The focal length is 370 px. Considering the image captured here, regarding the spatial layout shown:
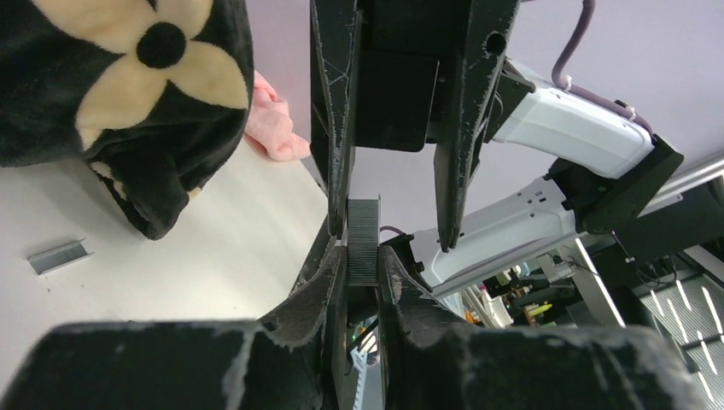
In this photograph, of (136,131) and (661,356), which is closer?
(661,356)

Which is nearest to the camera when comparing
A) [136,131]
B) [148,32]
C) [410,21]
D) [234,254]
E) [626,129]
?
[410,21]

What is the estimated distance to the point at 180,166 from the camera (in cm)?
29.9

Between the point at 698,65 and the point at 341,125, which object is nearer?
the point at 341,125

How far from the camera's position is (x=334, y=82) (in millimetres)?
142

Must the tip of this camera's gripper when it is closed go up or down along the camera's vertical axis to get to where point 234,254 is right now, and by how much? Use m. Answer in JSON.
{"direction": "down", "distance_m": 0.036}

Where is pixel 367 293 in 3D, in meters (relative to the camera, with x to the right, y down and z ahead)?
(0.000, 0.119, 0.504)

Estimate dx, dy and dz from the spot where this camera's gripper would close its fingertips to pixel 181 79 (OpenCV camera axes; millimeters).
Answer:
(-135, -111, 119)

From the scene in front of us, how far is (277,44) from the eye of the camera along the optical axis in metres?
0.696

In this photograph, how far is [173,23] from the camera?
0.820 feet

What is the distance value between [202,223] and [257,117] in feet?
0.776

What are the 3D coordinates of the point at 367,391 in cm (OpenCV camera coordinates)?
(0.0, 25.8, 51.0)

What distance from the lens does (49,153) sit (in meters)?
0.238

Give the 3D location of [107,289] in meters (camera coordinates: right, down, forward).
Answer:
(-0.198, 0.063, 0.277)

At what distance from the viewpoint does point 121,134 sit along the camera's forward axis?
27.4 cm

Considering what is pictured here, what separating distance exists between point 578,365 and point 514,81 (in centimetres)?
28.4

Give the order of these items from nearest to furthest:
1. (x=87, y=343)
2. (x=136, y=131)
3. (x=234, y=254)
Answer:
(x=87, y=343), (x=136, y=131), (x=234, y=254)

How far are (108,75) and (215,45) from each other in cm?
7.7

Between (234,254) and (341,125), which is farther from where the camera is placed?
(234,254)

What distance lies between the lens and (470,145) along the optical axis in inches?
5.41

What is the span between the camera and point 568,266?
1.004m

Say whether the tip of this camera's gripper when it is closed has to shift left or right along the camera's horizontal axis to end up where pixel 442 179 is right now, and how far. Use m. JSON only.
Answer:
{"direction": "right", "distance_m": 0.032}

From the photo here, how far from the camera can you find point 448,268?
1.529 feet

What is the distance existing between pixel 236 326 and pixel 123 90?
27.7 cm

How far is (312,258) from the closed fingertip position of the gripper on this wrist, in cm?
42.6

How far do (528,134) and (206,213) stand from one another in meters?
0.340

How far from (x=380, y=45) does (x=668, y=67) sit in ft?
2.338
